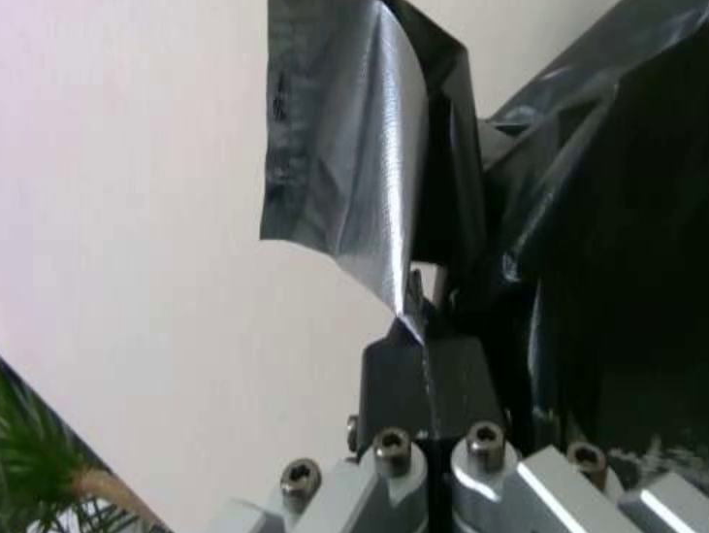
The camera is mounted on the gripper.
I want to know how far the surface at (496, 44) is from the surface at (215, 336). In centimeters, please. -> 38.0 cm
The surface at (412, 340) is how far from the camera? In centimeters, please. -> 13.3 cm
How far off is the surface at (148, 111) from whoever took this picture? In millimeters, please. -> 480 mm
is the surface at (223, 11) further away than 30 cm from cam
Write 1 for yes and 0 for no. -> 1
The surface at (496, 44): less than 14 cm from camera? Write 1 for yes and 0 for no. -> 0
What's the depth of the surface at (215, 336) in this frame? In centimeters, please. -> 52.9 cm
